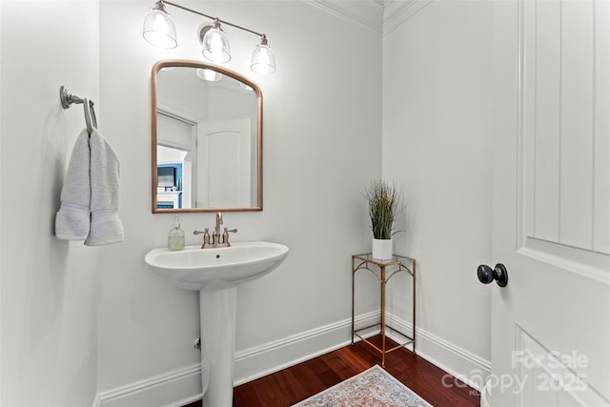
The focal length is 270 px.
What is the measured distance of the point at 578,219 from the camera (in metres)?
0.49

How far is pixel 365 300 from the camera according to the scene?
82.1 inches

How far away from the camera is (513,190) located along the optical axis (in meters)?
0.69

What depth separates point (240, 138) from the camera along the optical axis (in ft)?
5.28

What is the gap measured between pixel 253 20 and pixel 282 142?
0.75 metres

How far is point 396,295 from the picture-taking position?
2041 millimetres

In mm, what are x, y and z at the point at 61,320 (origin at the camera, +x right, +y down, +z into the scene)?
(-739, 356, 813)

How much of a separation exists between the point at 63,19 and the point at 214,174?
0.86 metres

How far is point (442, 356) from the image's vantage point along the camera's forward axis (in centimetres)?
170

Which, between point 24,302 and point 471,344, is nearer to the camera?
point 24,302

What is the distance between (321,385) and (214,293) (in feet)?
2.83

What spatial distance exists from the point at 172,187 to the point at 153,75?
0.56 m

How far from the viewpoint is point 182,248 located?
1.35 meters

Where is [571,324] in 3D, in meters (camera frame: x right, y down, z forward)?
(0.48, 0.22, 0.48)

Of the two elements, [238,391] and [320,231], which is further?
[320,231]

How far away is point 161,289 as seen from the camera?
1.38m

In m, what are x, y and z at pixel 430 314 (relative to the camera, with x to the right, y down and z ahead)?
(0.84, 0.74, 1.80)

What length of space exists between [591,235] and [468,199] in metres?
1.21

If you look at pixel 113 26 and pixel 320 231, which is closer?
pixel 113 26

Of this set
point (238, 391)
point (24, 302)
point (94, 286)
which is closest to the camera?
point (24, 302)

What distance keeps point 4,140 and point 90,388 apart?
1.14 meters

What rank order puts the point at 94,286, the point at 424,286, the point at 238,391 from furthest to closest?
the point at 424,286, the point at 238,391, the point at 94,286

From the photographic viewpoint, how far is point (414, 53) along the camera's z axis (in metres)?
1.92
